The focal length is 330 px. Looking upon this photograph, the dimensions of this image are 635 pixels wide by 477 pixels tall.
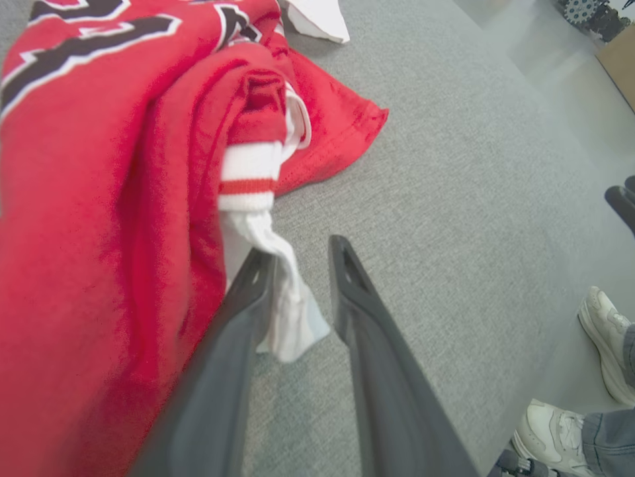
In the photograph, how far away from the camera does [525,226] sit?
24.8cm

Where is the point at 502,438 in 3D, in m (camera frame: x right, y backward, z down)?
(0.091, -0.166, 0.099)

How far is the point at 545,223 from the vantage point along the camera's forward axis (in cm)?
26.3

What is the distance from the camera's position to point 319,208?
0.164 metres

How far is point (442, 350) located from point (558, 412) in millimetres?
533

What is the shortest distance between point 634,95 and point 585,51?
0.452 m

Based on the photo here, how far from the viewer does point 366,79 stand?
0.752ft

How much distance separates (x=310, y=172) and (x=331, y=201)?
19mm

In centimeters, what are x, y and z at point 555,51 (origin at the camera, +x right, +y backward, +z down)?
(133.4, -183.1, -104.8)

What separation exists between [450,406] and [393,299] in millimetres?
54

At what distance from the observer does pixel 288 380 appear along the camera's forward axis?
0.418ft

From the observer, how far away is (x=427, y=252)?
7.41 inches

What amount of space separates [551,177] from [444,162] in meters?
0.138

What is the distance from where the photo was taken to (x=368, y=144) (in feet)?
0.611

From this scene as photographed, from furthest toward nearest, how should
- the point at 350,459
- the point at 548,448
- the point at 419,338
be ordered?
the point at 548,448 > the point at 419,338 > the point at 350,459

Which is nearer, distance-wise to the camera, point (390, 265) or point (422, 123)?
point (390, 265)

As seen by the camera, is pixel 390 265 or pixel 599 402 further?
pixel 599 402

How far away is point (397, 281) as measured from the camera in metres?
0.169

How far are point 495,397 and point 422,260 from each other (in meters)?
0.078

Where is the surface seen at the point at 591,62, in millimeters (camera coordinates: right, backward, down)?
(1703, -2032, -1093)

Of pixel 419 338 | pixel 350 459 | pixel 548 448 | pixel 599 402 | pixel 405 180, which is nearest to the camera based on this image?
pixel 350 459

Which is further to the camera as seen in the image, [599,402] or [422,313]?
[599,402]

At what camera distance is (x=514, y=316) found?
0.204 meters
